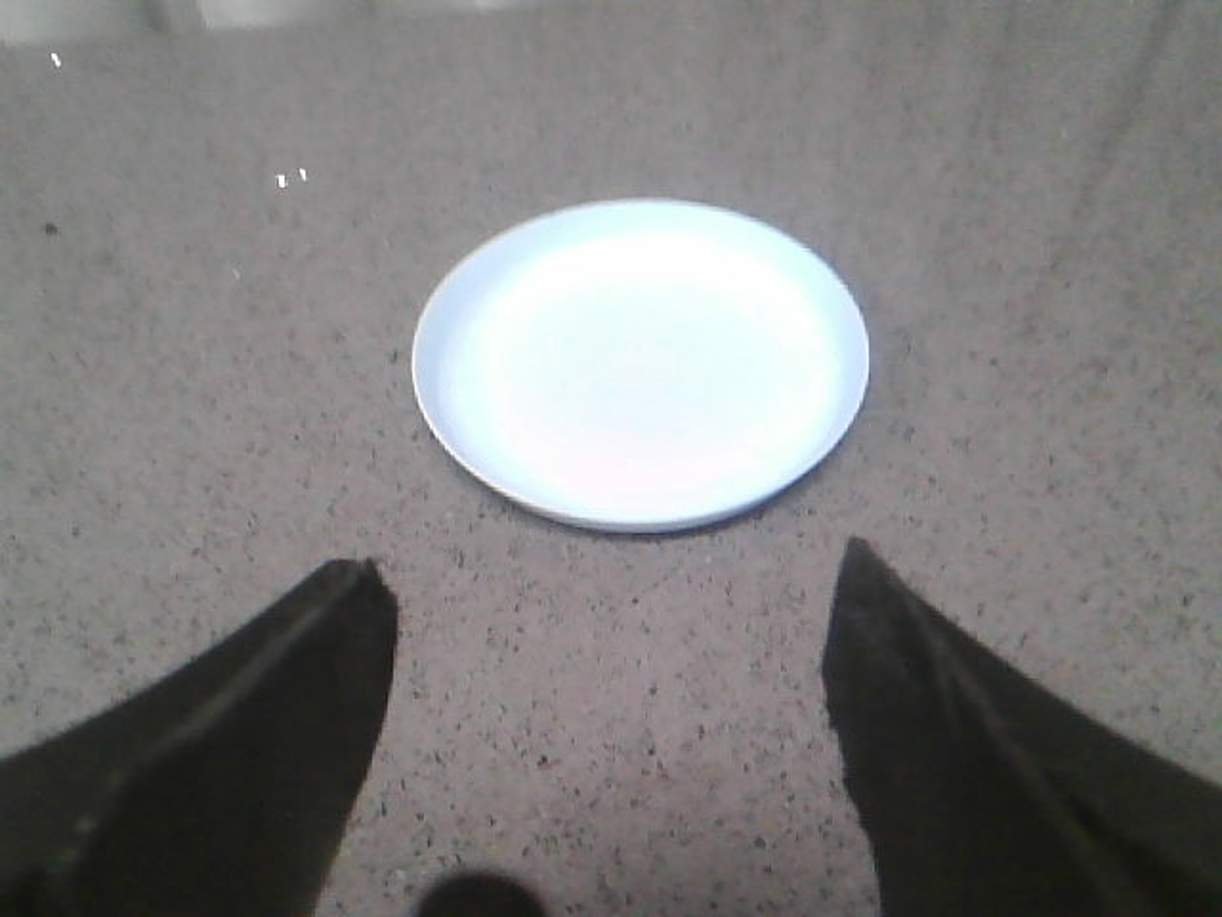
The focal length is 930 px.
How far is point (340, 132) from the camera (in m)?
0.53
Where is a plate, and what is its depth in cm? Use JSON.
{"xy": [634, 363], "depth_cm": 40.3}
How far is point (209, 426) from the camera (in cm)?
38.8
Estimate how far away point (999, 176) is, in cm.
47.3
